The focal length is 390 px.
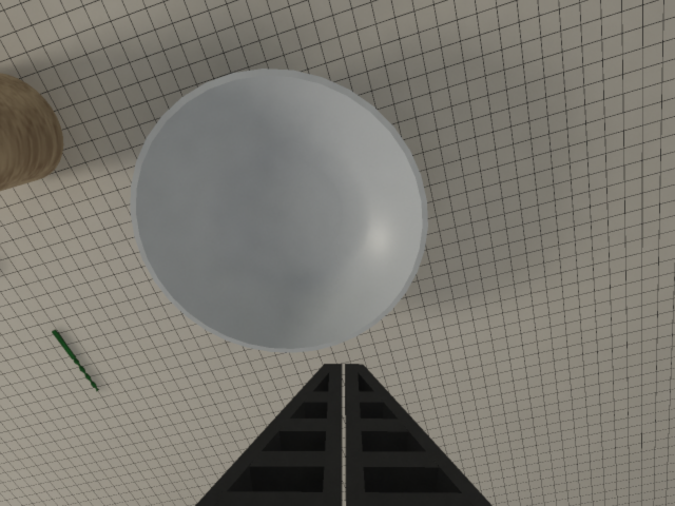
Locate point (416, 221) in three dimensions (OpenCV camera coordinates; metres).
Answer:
(0.043, -0.017, 0.214)

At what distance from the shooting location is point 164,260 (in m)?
0.227

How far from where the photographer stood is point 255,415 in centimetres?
31.3

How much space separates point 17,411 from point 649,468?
524mm

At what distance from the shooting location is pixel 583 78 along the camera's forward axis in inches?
8.50

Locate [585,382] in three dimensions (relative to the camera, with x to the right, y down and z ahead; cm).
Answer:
(18.8, 9.8, 29.7)

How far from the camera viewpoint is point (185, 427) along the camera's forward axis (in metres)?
0.318

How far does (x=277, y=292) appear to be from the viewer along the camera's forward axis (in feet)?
0.845

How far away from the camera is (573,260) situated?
0.258m

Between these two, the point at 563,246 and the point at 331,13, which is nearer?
the point at 331,13

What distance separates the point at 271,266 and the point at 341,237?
0.050 meters

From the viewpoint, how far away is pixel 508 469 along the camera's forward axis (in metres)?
0.333

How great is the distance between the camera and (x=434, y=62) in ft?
0.701

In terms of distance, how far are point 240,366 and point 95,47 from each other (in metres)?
0.221

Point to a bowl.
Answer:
(278, 210)

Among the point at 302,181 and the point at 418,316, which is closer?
the point at 302,181

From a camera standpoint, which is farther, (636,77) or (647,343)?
(647,343)

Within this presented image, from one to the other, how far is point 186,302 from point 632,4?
0.956 feet
